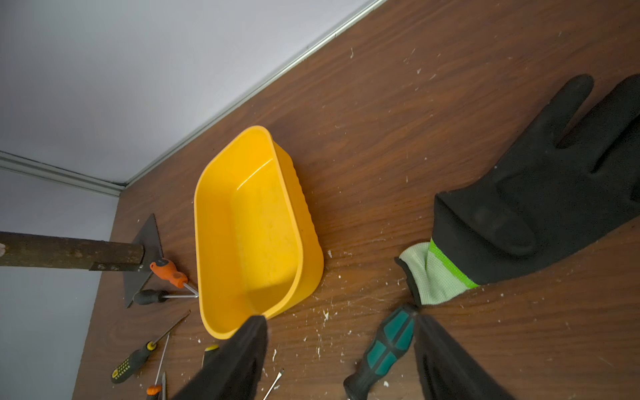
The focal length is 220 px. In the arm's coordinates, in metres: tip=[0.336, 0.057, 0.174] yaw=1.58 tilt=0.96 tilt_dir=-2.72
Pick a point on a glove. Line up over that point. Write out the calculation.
Glove: pixel (536, 193)
Spot straight below the gripper: (416, 314)
Offset right in the picture ≈ 0.111 m
Offset up in the picture ≈ 0.090 m
Picture right, in the arm's axes = (cos(yaw), sin(yaw)) = (cos(1.58), sin(1.58)) = (-0.009, 1.000)
Picture up, in the arm's axes = (-sin(yaw), cos(yaw)) = (-1.000, -0.009)
Move = offset right × picture right + offset up × picture up = 0.111 × (-0.009, 1.000) + 0.090 × (-1.000, -0.009) = (-0.091, 0.110) m
Target = tip + move = (0.336, 0.057) + (-0.091, 0.110) = (0.245, 0.167) m
Distance to move = √((-0.091)² + 0.110²) = 0.143 m
Lined up before moving (within 0.02 m)? 0.143 ≥ 0.02, so no
